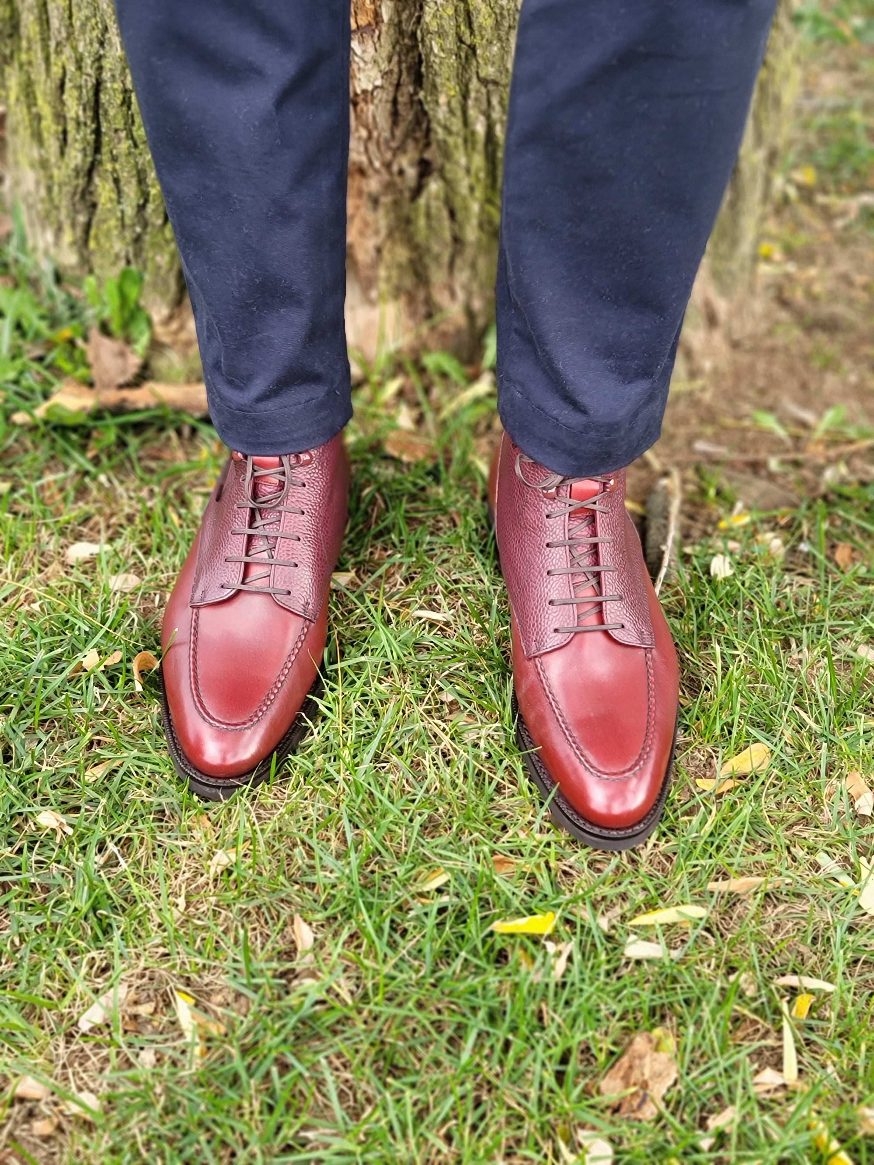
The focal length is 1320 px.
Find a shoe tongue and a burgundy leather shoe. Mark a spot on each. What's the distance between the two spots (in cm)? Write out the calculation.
Shoe tongue: pixel (585, 552), depth ≈ 86.7 cm
Burgundy leather shoe: pixel (584, 650), depth ≈ 84.4 cm
Gap across the image ≈ 6.3 cm
Depth gap = 86.7 − 84.4 = 2.3 cm
Straight-line distance = √(gap across the image² + depth gap²) = √(6.3² + 2.3²) = 6.7 cm
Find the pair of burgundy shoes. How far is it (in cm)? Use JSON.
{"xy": [554, 635], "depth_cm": 84.9}
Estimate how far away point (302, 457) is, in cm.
88.4
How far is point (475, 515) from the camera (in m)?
0.99
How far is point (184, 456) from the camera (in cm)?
106.5
